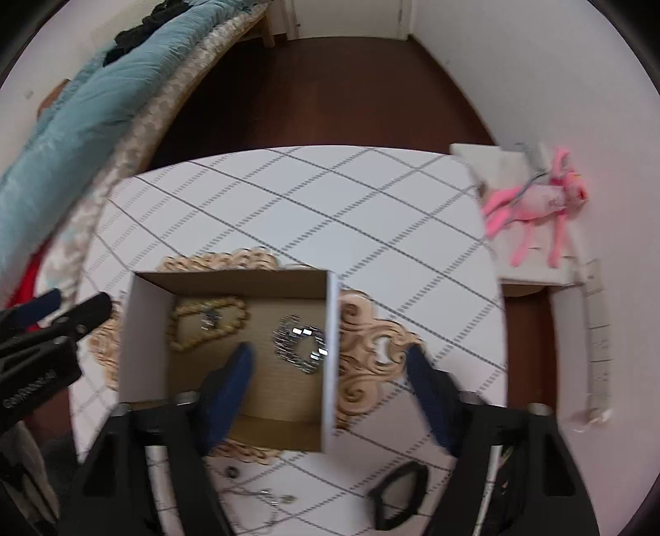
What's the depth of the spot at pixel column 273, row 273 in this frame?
17 cm
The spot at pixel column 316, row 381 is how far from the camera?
21 cm
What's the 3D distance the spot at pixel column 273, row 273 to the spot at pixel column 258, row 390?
11 cm
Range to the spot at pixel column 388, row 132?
87 cm
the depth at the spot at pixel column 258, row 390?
21 cm
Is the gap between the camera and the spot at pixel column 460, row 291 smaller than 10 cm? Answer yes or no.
no
